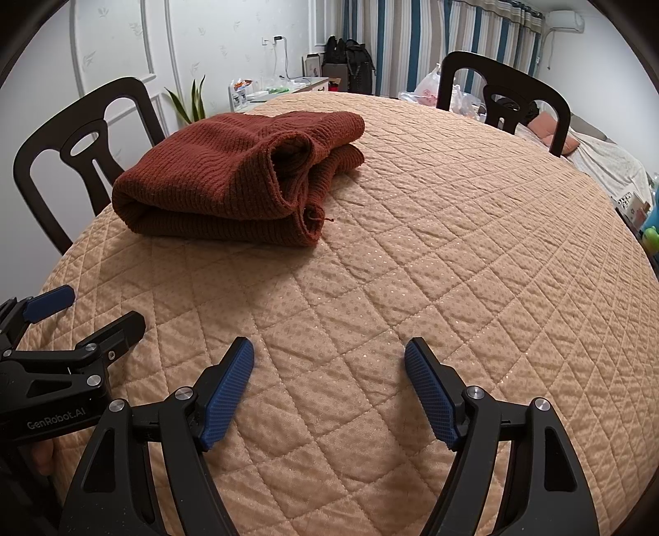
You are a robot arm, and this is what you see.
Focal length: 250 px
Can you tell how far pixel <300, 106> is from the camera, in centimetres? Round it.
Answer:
38 cm
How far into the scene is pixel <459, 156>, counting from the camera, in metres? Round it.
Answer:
0.26 m
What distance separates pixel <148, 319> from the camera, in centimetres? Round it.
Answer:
13 cm
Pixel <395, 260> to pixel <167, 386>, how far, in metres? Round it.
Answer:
0.15 m
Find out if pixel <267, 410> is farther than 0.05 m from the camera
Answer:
Yes
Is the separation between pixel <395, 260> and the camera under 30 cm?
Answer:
Yes
